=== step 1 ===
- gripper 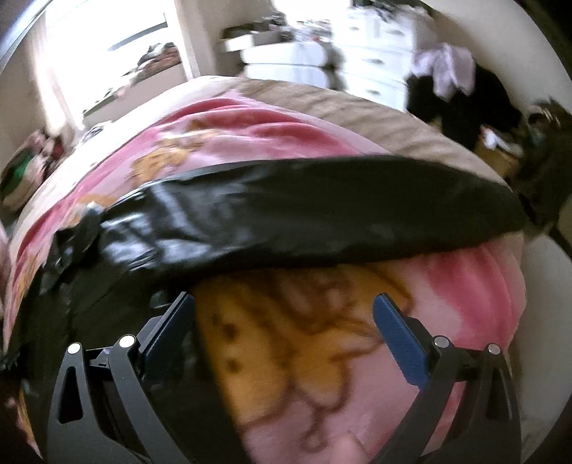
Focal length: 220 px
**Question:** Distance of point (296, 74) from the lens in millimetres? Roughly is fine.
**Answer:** 1405

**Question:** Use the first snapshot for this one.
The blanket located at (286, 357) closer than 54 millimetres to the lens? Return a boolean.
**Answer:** False

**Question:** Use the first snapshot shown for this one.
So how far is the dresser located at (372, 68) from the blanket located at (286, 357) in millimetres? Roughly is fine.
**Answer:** 1407

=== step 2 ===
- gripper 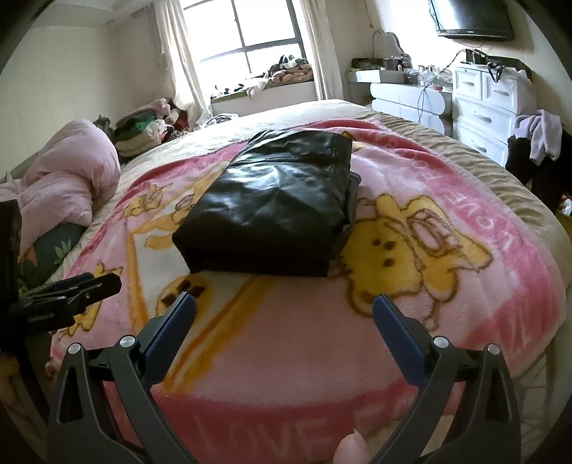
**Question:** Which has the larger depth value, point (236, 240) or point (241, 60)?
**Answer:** point (241, 60)

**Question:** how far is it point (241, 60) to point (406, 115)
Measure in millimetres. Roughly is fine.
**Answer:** 2653

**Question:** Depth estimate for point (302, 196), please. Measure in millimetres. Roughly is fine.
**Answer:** 229

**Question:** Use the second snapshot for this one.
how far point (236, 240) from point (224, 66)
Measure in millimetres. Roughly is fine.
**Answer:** 3690

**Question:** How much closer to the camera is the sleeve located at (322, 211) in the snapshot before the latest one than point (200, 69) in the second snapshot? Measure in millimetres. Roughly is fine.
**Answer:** 2031

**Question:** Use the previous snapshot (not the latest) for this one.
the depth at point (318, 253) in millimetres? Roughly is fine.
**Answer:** 156

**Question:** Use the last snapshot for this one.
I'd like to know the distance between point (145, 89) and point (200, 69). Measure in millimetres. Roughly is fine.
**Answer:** 848

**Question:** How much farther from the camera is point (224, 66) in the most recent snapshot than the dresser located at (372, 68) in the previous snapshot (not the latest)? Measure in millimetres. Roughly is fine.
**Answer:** 1686

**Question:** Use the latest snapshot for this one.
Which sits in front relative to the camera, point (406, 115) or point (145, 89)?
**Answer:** point (406, 115)

